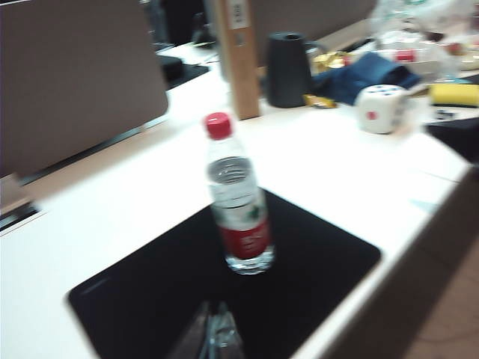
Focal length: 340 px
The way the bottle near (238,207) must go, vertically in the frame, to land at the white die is up.
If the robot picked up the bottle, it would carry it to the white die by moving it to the right in the frame.
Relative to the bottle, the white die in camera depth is farther.
